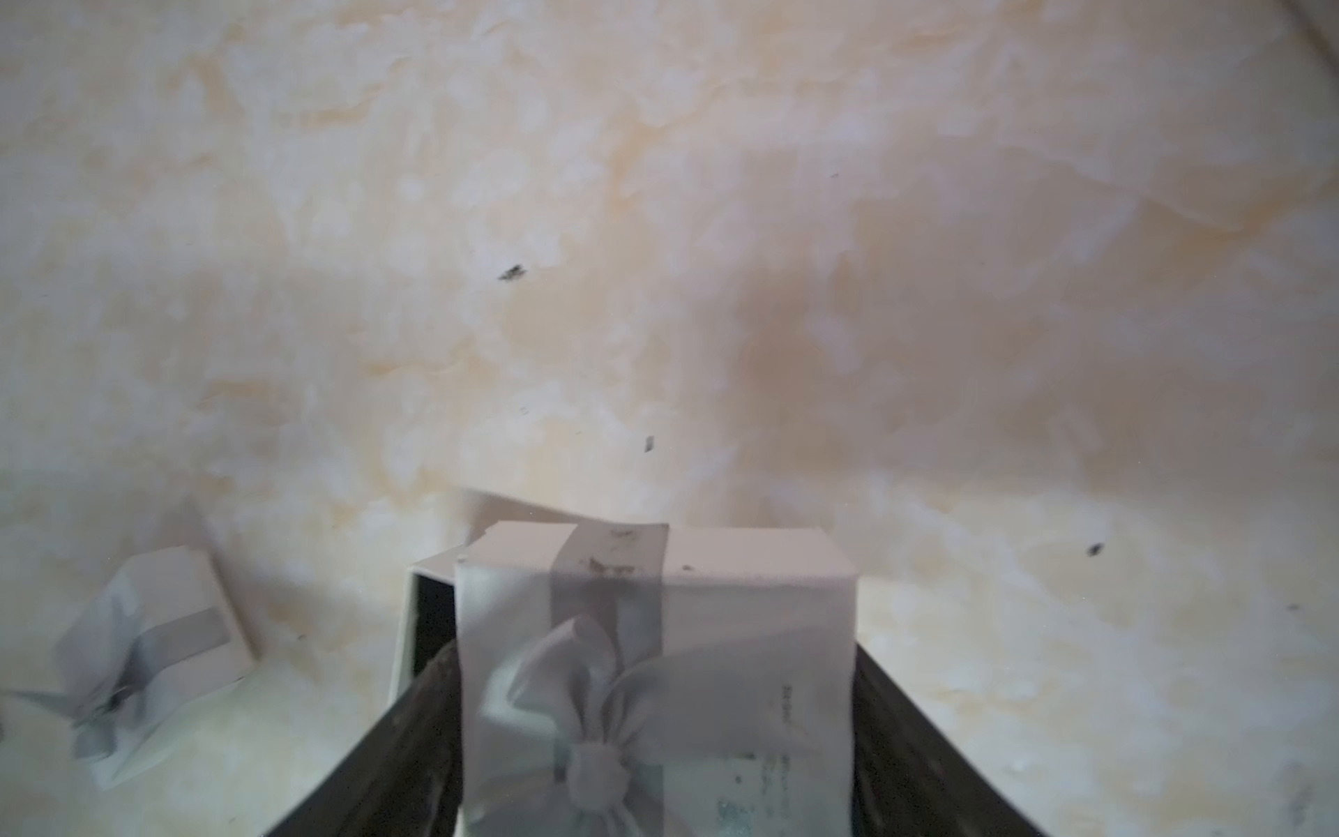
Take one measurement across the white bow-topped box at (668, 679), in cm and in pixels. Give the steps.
Real size ≈ 7.1 cm
Edges: (462, 679), (851, 679)
Size in pixels = 851 − 462 = 389 px
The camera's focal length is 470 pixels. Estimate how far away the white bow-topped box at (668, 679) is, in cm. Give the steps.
Distance from the camera = focal length × real size / size in pixels = 470 × 7.1 / 389 = 8.6 cm
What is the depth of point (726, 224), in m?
0.190
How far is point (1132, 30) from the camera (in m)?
0.155
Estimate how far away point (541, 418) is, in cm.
20.9
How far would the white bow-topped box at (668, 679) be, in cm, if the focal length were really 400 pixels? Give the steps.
Distance from the camera = focal length × real size / size in pixels = 400 × 7.1 / 389 = 7.3 cm
